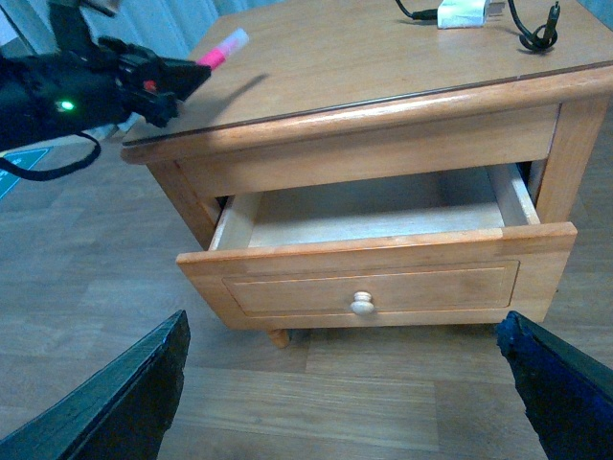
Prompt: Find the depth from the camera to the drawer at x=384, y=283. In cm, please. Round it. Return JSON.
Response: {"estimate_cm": 37}

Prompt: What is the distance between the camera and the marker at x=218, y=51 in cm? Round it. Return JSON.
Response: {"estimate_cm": 36}

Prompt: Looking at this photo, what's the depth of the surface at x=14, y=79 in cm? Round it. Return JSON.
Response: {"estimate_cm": 25}

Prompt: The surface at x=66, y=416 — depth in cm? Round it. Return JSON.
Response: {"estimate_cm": 7}

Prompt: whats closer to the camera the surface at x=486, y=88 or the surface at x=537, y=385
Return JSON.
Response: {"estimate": "surface at x=537, y=385"}

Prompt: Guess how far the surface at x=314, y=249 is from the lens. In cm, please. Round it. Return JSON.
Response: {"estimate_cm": 35}

